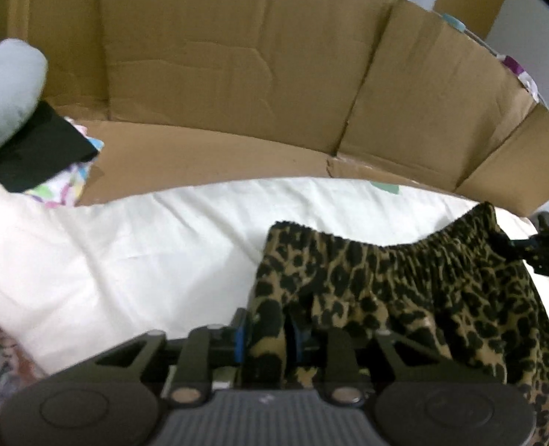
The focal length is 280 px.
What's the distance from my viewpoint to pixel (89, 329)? 132 mm
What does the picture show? A leopard-print fabric item lies on a white cloth in front of brown cardboard, with a dark gripper at the bottom edge.
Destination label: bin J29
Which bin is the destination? Bin J29
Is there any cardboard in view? Yes, there is brown cardboard behind the fabrics.
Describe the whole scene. A brown and black leopard-print fabric is spread over white cloth, with part of it raised near a dark object at the right edge. Brown cardboard stands behind it, and other fabrics in grey, black and bright patterns are partly visible on the left. The robot's dark gripper blurs across the bottom of the view.
